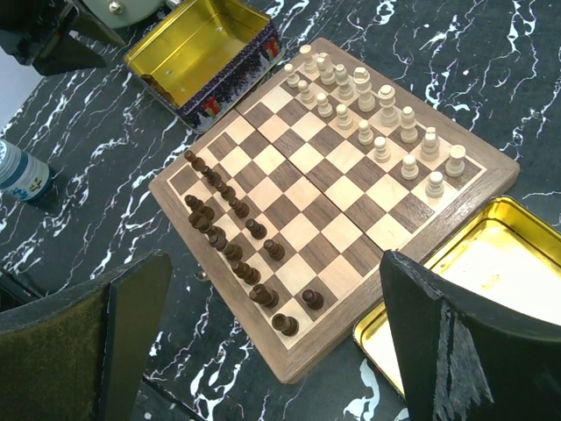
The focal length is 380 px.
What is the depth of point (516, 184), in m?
0.354
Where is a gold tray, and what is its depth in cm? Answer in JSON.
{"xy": [507, 258], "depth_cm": 32.7}
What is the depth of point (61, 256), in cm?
49.4
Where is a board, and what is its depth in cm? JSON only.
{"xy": [337, 206], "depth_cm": 37.3}
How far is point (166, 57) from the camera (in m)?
0.560
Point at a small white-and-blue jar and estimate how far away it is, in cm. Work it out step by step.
Pixel: (6, 168)
Edge pixels: (3, 190), (23, 151)
Size in the image = sqrt((23 - 3)**2 + (190 - 151)**2) = 44 px
Physical size ~ 6.0 cm
Depth = focal length * physical size / size in the image = 380 * 6.0 / 44 = 51.8 cm
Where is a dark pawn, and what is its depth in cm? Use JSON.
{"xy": [257, 228], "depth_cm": 37.2}
